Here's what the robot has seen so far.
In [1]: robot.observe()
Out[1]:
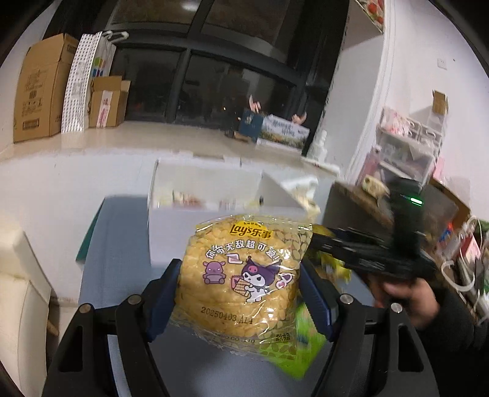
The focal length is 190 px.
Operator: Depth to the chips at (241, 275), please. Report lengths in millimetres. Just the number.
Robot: 99
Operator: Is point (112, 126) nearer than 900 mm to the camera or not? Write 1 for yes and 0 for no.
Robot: 1
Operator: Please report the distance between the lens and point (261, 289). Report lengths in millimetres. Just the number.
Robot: 95
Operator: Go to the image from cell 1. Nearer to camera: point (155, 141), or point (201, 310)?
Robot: point (201, 310)
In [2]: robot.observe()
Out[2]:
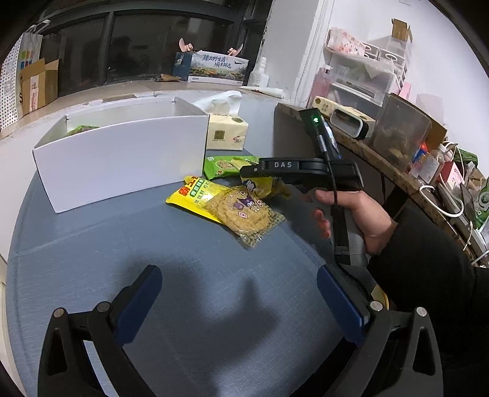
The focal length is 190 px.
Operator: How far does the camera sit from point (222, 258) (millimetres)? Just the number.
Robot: 224
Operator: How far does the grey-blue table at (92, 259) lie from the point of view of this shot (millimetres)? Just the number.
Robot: 172
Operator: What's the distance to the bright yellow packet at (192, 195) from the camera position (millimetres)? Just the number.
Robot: 271
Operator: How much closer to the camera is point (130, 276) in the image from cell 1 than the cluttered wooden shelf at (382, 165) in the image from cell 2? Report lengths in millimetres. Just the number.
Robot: 156
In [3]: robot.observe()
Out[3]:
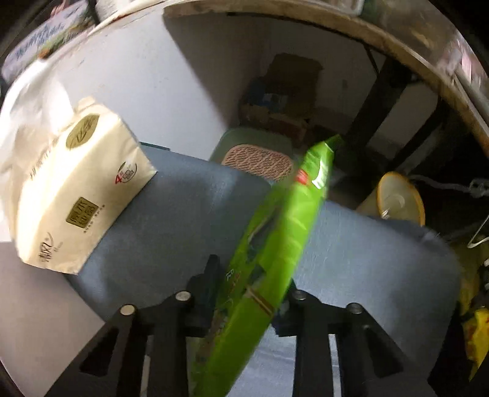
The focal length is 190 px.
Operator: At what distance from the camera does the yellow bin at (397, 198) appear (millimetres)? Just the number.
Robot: 557
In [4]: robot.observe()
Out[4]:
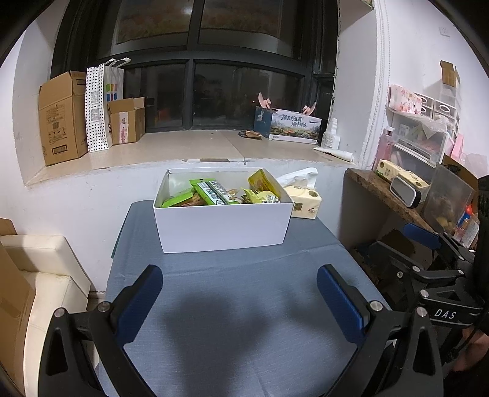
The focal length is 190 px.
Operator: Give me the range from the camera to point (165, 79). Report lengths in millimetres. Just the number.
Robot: 775
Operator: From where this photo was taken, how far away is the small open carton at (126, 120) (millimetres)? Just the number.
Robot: 645
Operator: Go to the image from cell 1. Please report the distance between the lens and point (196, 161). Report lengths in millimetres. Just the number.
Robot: 467
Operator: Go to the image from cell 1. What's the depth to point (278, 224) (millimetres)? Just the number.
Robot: 118
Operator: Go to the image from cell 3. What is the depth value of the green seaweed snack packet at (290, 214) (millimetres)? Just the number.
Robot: 77
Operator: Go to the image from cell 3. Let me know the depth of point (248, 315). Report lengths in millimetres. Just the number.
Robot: 66
